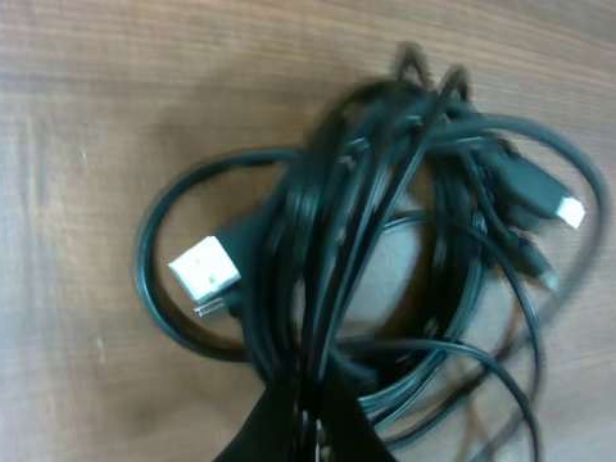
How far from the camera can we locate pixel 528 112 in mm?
162

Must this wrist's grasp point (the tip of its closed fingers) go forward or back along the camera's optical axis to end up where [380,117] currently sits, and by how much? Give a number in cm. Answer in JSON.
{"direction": "forward", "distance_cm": 1.8}

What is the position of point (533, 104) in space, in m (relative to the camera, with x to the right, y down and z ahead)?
(0.089, -0.050, 0.163)

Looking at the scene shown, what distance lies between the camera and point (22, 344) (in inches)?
3.71

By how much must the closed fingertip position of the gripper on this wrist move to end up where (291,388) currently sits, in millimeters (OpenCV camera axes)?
(-3, -5, -19)

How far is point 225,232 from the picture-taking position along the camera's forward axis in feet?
0.36

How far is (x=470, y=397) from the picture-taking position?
157mm

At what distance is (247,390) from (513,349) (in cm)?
11.2

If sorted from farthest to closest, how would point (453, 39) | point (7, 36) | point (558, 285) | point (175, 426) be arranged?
point (558, 285) → point (453, 39) → point (175, 426) → point (7, 36)

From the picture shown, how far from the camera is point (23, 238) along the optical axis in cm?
9.3

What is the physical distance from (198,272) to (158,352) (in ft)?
0.07

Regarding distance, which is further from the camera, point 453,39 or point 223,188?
point 453,39

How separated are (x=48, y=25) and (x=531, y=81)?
0.531 ft

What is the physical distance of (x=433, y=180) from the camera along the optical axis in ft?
0.45

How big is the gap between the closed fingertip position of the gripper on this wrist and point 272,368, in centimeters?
1.3

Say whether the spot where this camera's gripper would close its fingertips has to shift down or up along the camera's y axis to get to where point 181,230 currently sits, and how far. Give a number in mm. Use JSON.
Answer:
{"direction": "up", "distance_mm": 34}

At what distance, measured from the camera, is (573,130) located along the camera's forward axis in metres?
0.17

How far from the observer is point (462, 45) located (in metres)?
0.14

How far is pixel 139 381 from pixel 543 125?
0.562 feet

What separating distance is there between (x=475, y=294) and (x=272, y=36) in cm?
10.5

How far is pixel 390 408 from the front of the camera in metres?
0.14

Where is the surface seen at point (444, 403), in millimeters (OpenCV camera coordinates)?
(50, 64, 152)

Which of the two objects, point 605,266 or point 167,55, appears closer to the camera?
point 167,55

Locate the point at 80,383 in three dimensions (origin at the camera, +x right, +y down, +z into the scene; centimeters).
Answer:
(-5.5, 3.7, 10.0)

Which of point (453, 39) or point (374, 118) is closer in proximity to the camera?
point (374, 118)

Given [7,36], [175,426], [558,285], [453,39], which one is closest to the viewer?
[7,36]

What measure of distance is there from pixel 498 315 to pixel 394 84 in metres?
0.10
